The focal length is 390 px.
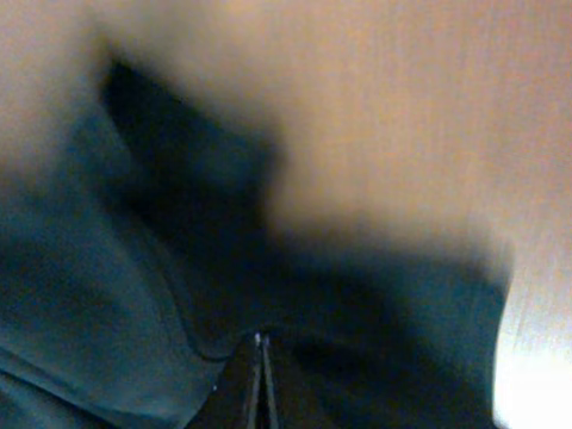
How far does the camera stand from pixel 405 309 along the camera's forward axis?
158 mm

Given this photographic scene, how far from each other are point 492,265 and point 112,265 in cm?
16.4

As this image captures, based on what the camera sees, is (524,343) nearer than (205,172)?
Yes

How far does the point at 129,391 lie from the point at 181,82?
149 millimetres

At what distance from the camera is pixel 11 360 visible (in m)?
0.19

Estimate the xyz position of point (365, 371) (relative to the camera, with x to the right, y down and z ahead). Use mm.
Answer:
(32, 64, 161)

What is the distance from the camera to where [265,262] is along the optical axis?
169 millimetres

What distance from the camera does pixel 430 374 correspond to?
15.7 centimetres

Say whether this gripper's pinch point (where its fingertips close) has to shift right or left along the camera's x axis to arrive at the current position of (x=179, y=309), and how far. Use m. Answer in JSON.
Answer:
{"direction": "left", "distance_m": 0.043}

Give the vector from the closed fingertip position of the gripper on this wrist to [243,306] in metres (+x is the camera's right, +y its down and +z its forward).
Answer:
(-0.013, 0.006, 0.076)

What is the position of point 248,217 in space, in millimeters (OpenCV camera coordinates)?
(-17, 1, 171)

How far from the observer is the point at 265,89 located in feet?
0.56

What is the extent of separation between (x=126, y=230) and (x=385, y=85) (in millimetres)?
133

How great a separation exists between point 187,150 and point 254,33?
6.1cm

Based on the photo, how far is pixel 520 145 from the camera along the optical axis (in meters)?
0.15

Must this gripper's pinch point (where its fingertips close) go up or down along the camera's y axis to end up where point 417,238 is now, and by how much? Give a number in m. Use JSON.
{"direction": "up", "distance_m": 0.025}

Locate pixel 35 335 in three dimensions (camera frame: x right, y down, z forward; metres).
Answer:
(-0.127, 0.061, 0.186)

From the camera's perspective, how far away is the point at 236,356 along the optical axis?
78 mm

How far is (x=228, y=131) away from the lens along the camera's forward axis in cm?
17.2

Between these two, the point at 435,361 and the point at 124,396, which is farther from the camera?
the point at 124,396

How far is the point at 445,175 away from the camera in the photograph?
0.16 meters

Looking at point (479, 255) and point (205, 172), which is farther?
point (205, 172)

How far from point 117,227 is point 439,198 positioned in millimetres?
143

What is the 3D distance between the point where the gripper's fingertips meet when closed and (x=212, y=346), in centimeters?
8.5

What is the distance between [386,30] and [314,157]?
61 mm
